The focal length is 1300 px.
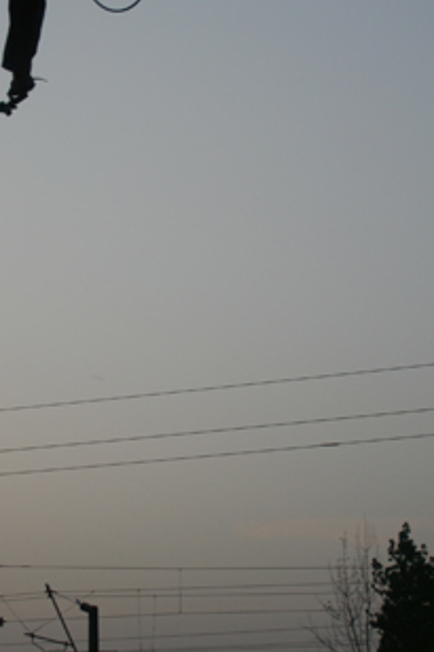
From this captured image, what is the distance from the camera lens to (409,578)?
5230 cm

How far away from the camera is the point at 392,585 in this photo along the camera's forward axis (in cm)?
5220

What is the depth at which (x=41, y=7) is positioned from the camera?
7.57 meters

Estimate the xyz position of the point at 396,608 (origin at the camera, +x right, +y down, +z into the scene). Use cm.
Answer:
(696, 1097, 5150)

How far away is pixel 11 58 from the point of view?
24.9ft

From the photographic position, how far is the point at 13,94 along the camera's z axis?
24.7 ft

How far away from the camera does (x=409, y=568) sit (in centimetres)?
5245

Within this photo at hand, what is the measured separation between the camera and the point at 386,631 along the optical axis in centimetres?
5076

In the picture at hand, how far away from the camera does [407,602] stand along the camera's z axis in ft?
169

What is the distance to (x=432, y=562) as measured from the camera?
53.7 meters
